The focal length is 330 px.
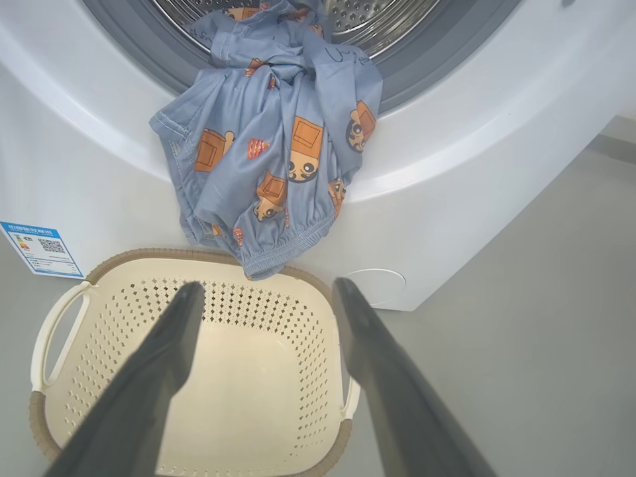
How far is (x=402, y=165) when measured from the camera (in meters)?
0.32

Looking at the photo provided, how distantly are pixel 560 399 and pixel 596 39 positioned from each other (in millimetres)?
520

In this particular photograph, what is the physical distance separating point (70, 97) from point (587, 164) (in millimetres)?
1447

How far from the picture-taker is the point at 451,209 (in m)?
0.36

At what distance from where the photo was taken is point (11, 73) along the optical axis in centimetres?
20.1

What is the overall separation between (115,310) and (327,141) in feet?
1.03

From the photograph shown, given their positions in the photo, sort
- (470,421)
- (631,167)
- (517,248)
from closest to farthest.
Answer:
1. (470,421)
2. (517,248)
3. (631,167)

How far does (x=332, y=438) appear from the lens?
30.2 centimetres

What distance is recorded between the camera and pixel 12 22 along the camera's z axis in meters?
0.19

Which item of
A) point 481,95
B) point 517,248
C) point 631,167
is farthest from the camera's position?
point 631,167

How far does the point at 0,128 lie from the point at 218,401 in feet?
1.22

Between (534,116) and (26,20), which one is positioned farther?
(534,116)

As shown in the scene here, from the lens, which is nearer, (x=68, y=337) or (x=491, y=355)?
(x=68, y=337)

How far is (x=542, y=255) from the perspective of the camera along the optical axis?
2.497 ft

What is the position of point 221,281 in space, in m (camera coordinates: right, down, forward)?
(-0.120, 0.055, 0.393)

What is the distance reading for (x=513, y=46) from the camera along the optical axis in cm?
24.9

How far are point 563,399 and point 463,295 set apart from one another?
0.676ft

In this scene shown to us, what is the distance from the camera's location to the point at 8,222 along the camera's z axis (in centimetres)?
31.8

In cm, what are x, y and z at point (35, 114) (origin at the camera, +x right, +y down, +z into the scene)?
(-22.7, -10.1, 22.7)

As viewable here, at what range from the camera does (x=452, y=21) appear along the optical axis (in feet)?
0.79

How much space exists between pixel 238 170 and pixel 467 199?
23.3 cm

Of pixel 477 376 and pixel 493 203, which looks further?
pixel 477 376

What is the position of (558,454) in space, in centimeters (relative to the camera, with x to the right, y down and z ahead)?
(33.4, 30.1, 47.7)
